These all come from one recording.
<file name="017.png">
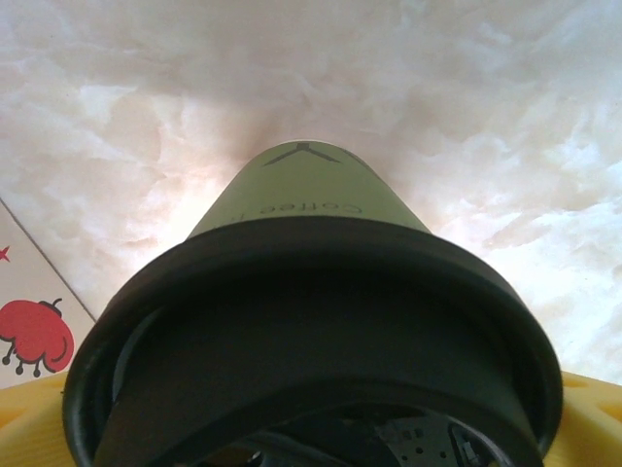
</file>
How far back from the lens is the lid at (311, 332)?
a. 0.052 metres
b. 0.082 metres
a.
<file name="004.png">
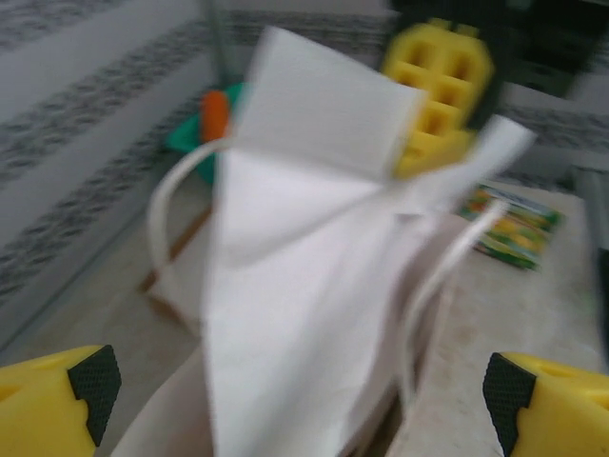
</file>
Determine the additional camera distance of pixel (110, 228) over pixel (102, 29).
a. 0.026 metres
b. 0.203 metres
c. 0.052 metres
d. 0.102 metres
d.
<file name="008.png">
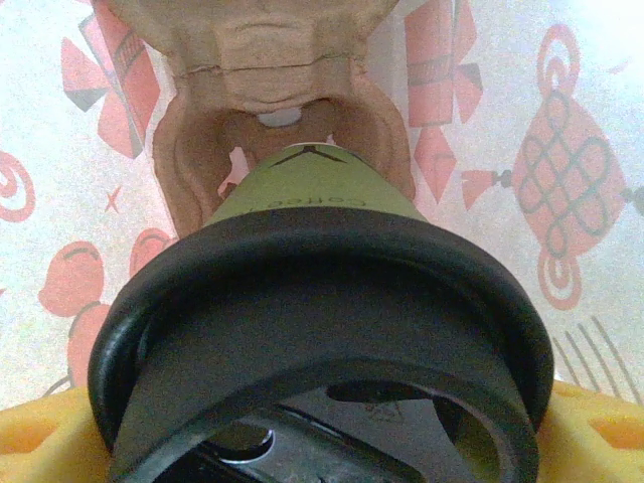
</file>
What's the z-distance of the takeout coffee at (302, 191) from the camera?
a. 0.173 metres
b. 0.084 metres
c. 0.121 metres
b.
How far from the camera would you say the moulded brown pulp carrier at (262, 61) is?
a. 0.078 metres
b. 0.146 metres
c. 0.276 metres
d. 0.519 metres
b.
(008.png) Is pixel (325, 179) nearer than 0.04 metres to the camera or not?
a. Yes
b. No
b.
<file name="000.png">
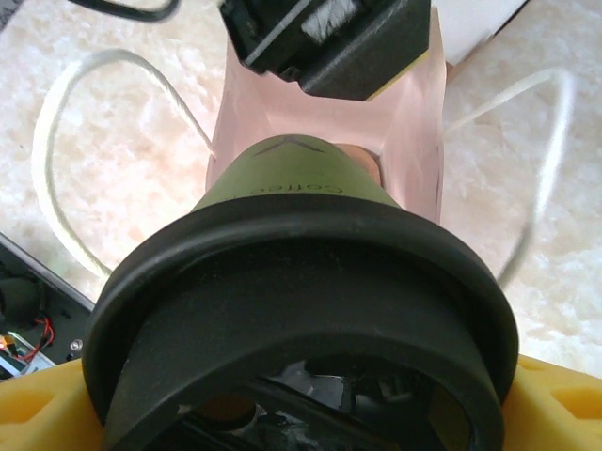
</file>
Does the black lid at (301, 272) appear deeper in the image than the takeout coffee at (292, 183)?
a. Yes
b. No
b.
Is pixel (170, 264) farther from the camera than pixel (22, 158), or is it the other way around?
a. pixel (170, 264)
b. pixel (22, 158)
b.
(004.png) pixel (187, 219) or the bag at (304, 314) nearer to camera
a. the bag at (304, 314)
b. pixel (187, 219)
a.
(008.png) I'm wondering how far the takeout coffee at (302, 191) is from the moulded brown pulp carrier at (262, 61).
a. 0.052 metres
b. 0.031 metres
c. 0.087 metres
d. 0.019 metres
c.
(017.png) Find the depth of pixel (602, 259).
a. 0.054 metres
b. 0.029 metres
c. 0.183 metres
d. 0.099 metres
c.
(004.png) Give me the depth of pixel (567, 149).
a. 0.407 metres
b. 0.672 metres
b.
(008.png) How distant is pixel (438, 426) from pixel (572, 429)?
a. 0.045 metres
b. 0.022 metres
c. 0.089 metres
b.
